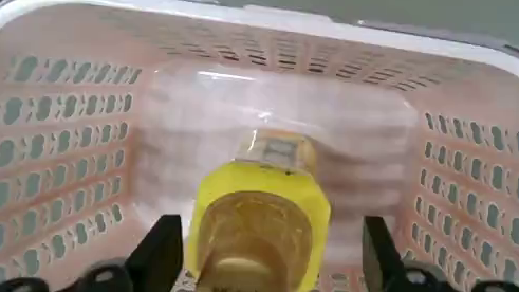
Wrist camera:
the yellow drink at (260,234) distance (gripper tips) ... 1.1 centimetres
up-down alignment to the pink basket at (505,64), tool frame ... up by 6.2 centimetres
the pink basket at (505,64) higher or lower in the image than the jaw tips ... higher
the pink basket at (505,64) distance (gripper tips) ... 12.1 centimetres
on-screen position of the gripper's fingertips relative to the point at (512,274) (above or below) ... above
